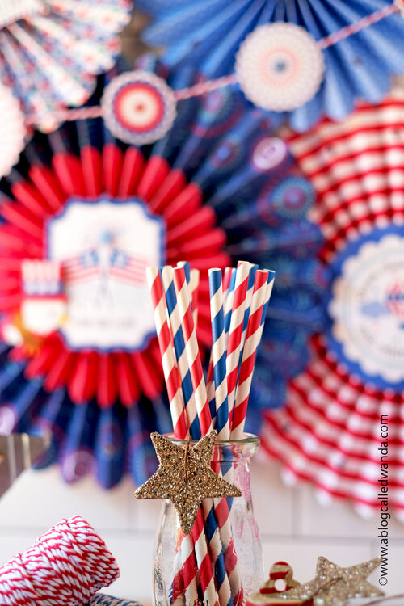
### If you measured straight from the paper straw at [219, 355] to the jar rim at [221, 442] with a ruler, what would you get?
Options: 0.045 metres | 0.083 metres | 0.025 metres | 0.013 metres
0.045 metres

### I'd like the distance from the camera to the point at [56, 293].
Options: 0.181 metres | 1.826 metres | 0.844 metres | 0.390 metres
0.844 metres

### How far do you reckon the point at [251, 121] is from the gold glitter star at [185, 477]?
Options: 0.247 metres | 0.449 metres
0.449 metres

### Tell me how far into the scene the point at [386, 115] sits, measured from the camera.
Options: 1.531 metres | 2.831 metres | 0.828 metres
0.828 metres

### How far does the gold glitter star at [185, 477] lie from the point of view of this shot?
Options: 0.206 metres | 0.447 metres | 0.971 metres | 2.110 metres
0.447 metres

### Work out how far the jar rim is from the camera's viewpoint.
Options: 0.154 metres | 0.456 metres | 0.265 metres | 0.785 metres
0.456 metres

